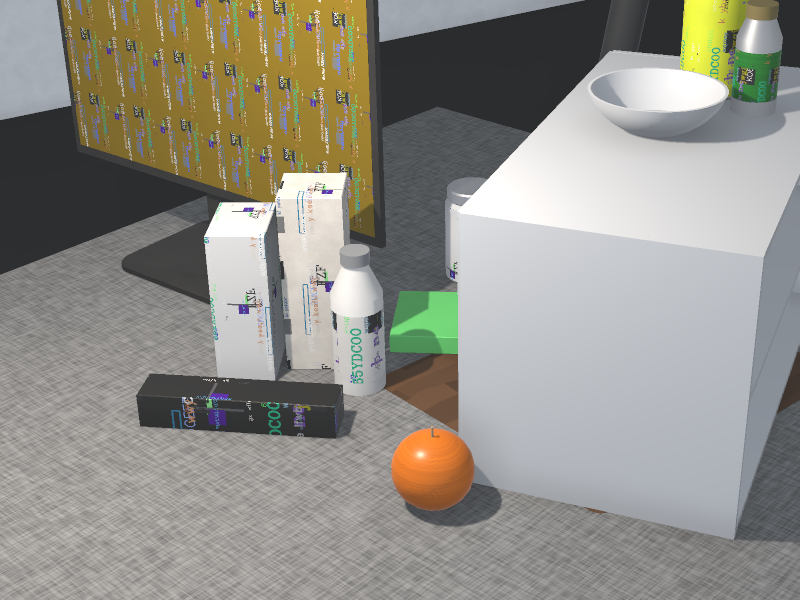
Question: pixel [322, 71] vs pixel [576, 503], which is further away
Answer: Pixel [322, 71]

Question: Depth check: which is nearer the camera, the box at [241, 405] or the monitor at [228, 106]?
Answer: The box

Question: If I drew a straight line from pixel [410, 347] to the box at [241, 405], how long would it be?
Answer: Approx. 0.23 metres

